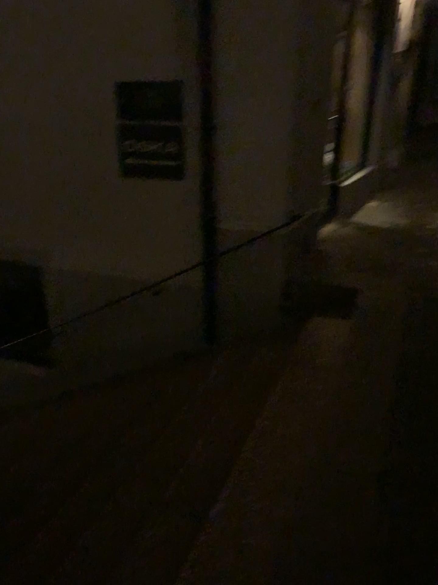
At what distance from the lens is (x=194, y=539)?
1.90 m

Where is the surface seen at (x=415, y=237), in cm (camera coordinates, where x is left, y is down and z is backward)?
(-191, -47, -467)

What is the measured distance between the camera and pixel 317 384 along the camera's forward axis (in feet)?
8.82

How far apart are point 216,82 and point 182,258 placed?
1.40 meters

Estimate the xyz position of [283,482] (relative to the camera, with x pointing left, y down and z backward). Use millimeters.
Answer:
(-267, 807, -1988)

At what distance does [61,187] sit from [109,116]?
2.63 feet

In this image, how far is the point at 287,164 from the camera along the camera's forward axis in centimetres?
360

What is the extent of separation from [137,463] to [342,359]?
1326 mm

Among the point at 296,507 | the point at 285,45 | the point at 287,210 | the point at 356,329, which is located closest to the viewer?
the point at 296,507

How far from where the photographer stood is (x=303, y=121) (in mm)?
3627

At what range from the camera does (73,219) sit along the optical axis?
4.29 meters

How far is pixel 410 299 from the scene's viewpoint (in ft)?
11.1

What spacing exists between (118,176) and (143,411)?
1892 mm

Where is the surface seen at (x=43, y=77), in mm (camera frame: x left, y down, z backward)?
(1405, -1672, -3877)

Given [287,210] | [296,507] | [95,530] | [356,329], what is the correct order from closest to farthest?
[296,507] → [95,530] → [356,329] → [287,210]

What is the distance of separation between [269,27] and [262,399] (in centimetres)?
240

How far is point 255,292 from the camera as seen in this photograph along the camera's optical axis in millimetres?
3900

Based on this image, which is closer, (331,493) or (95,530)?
(331,493)

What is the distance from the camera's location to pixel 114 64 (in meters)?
3.63

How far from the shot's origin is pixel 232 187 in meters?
3.67

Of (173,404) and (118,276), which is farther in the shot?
(118,276)

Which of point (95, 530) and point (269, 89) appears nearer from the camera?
point (95, 530)

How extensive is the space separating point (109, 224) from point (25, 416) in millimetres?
2176
